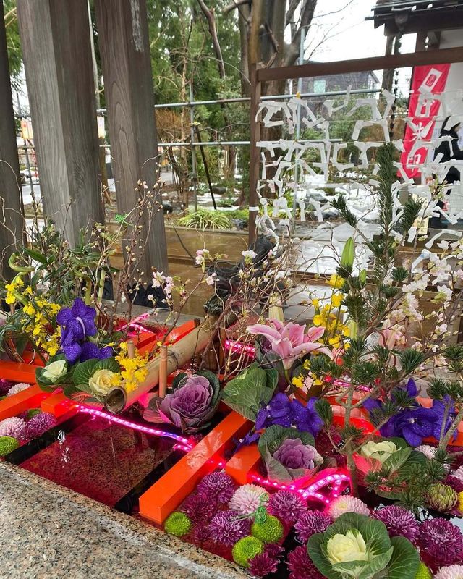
Question: what is distance of the bamboo spout to the camera
(in centimeters)
Answer: Around 178 cm.

Question: Quick check: how far is the bamboo spout located at (153, 367) from the purple ornamental cabbage located at (190, 404)? (in centimeters)
Answer: Estimated: 18 cm.

Question: How far away does the purple ornamental cabbage located at (190, 404) sit from the point where this was shot? (in centimeters)
Answer: I'd say 168 cm.

Question: What's the depth to pixel (19, 485)? (in centimeters)
Answer: The depth is 154 cm.

Question: i need the depth for pixel (39, 95)
(in centimeters)
Answer: Estimated at 242 cm.

